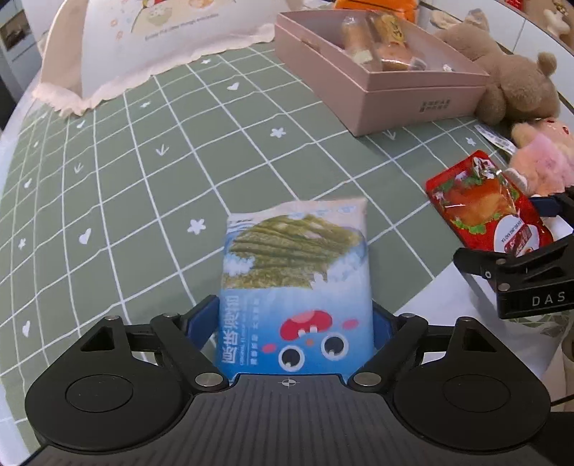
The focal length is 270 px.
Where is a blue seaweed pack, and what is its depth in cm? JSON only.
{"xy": [296, 308], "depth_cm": 13.2}
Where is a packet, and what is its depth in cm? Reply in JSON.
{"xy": [485, 209], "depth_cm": 17.5}
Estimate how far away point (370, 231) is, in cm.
18.3
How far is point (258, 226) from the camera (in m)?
0.150
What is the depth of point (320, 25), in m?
0.279
